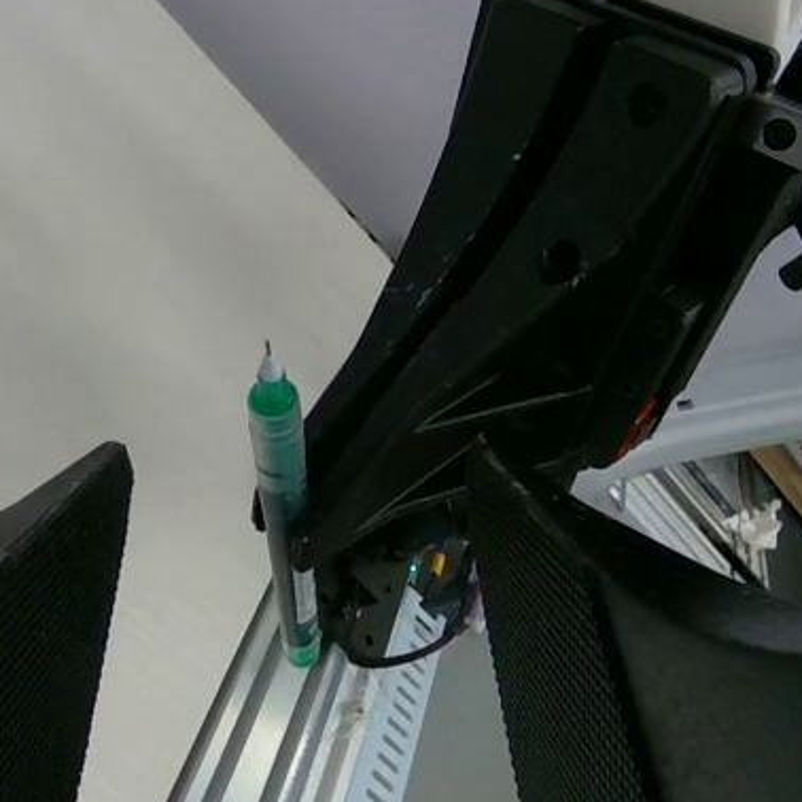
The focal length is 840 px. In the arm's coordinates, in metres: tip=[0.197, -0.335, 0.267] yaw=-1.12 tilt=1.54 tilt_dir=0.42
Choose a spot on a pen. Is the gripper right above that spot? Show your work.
Pen: pixel (272, 402)
Going straight down, the gripper lands at: (287, 460)
Offset right in the picture: about -0.009 m
Offset up in the picture: about 0.004 m
Picture right, in the arm's axes = (cos(yaw), sin(yaw)) = (cos(-1.12), sin(-1.12)) = (0.436, -0.900)
Picture up, in the arm's axes = (-sin(yaw), cos(yaw)) = (0.900, 0.436)
Move = offset right * picture right + offset up * picture up = -0.009 * (0.436, -0.900) + 0.004 * (0.900, 0.436) = (0.000, 0.010) m
Goal = tip + move = (0.197, -0.335) + (0.000, 0.010) = (0.197, -0.325) m
Distance to move = sqrt(0.000^2 + 0.010^2) = 0.010 m
Lined up (within 0.02 m)? 0.010 < 0.02, so yes
